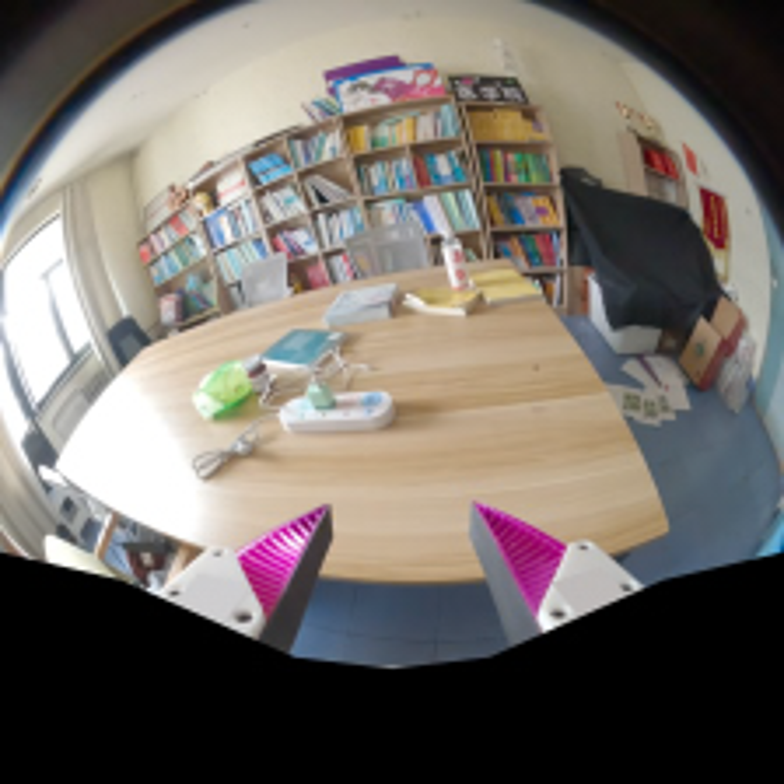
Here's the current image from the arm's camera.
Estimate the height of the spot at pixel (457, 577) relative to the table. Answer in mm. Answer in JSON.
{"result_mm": 0}
